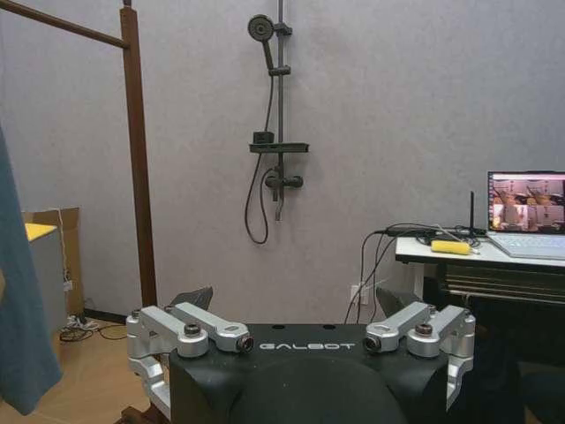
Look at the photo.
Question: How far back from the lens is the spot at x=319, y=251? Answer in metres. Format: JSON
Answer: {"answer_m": 1.746}

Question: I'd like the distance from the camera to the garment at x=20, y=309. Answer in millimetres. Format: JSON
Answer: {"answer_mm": 636}

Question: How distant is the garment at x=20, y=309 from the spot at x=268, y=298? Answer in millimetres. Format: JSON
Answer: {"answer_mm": 1341}

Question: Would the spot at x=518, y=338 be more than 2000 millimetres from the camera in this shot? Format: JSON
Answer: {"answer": false}

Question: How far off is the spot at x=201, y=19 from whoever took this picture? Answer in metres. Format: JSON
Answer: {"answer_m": 1.792}

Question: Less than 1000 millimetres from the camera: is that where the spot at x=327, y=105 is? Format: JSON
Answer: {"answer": false}

